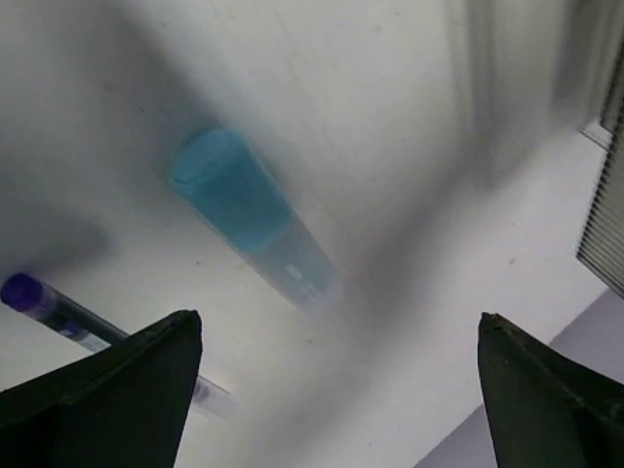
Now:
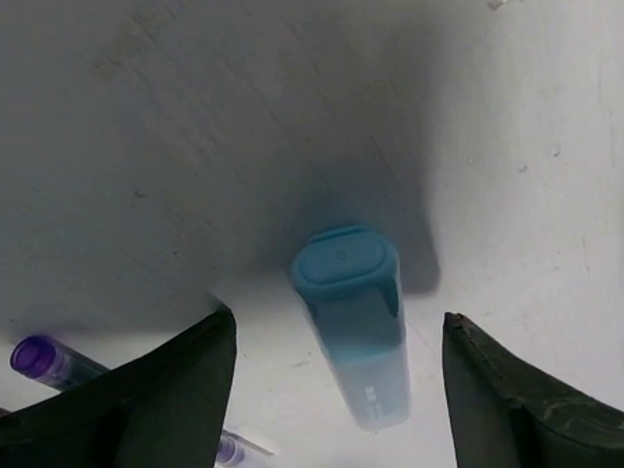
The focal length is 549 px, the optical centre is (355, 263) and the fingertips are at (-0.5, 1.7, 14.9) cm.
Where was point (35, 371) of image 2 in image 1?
[24, 305]
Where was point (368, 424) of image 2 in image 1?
[311, 306]
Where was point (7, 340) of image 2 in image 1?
out of view
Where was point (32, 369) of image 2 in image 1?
[22, 303]
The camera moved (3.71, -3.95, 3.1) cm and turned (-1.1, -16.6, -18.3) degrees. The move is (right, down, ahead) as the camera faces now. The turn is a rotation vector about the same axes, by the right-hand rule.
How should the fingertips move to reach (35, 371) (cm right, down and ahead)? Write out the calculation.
Same point in image 1: (24, 305)
Lens distortion: small
With the camera's turn undone = (24, 305) rotated by (1.1, 16.6, 18.3) degrees = (215, 220)
Shift in x = 215 - 35 = 180 px
Pixels from centre = 215 - 355 = -140 px
Depth = (focal length × move right - pixels from centre × move ahead) / shift = (549 × 3.71 - (-140) × 3.1) / 180 = (2036.79 - (-434)) / 180 = 2470.79 / 180 = 13.7 cm
Right of the camera = (x - centre x) × depth / focal length = (35 - 355) × 13.7 / 549 = -8.0 cm
Down from the camera = (y - centre y) × depth / focal length = (371 - 263) × 13.7 / 549 = 2.7 cm
Offset = (right, down, depth) - fingertips = (-8.0, 2.7, 13.7) - (-0.5, 1.7, 14.9) = (-7.5, 1.0, -1.2) cm
Would closing now pinch that exact spot? no
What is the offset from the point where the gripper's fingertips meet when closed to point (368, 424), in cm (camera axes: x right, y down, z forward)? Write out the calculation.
Same point in image 1: (311, 306)
Lens distortion: small
With the camera's turn undone = (311, 306) rotated by (1.1, 16.6, 18.3) degrees = (459, 305)
Shift in y = 305 - 424 = -119 px
Pixels from centre = 305 - 263 = 42 px
Depth = (focal length × move down - pixels from centre × move ahead) / shift = (549 × (-3.95) - 42 × 3.1) / (-119) = (-2168.55 - 130.2) / (-119) = -2298.75 / (-119) = 19.3 cm
Right of the camera = (x - centre x) × depth / focal length = (368 - 355) × 19.3 / 549 = 0.5 cm
Down from the camera = (y - centre y) × depth / focal length = (424 - 263) × 19.3 / 549 = 5.7 cm
Offset = (right, down, depth) - fingertips = (0.5, 5.7, 19.3) - (-0.5, 1.7, 14.9) = (1.0, 4.0, 4.4) cm
Would closing now pinch that exact spot? no
